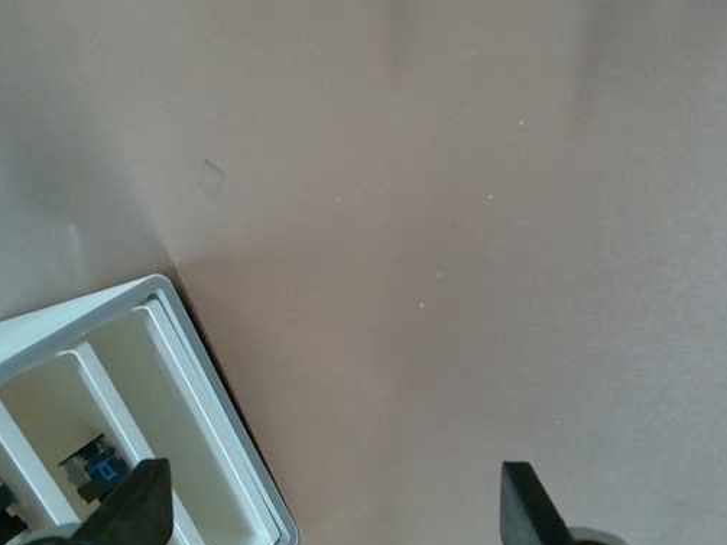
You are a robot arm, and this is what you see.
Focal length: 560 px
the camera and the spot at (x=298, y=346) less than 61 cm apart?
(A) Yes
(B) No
(A) Yes
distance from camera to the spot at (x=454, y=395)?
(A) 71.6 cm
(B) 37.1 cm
(B) 37.1 cm
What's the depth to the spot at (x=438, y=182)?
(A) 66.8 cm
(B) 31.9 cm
(B) 31.9 cm
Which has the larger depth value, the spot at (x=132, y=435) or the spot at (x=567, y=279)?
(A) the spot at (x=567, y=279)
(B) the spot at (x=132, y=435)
(B) the spot at (x=132, y=435)
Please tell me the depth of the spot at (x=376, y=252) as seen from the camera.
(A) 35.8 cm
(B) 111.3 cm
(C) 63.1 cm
(A) 35.8 cm
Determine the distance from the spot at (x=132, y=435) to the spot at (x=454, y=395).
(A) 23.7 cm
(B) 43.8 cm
(A) 23.7 cm
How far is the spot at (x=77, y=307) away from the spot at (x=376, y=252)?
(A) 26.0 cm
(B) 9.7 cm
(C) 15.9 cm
(A) 26.0 cm
